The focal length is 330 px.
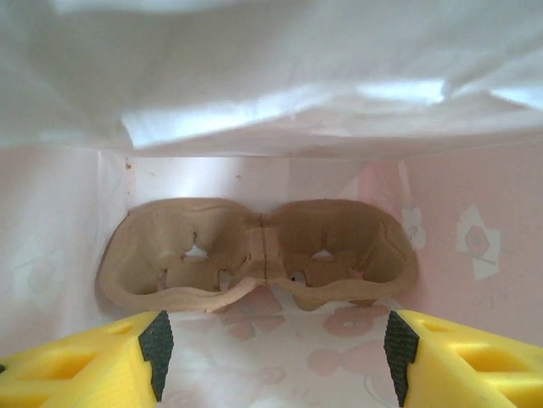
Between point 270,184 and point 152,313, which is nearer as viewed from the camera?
point 152,313

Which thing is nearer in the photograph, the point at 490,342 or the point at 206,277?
the point at 490,342

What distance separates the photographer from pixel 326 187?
0.319 m

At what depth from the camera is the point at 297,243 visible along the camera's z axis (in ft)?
0.950

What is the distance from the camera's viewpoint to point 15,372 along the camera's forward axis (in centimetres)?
6.2

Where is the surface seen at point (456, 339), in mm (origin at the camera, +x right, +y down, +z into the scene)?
(40, 30, 72)

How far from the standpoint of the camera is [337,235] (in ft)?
0.958

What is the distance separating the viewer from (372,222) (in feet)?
0.930

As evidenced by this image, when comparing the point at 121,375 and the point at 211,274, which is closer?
the point at 121,375

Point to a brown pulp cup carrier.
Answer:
(259,251)

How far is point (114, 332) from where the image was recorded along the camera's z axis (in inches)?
3.07

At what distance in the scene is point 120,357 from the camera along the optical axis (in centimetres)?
6.7

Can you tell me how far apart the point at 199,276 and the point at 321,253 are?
0.107 metres

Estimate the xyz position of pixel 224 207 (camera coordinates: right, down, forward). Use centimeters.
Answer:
(-3.9, 0.3, 27.3)

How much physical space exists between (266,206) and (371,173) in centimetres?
10.7

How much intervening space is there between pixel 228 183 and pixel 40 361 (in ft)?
0.814

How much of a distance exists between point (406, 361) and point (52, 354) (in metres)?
0.080

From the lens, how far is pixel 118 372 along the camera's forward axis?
0.215 ft
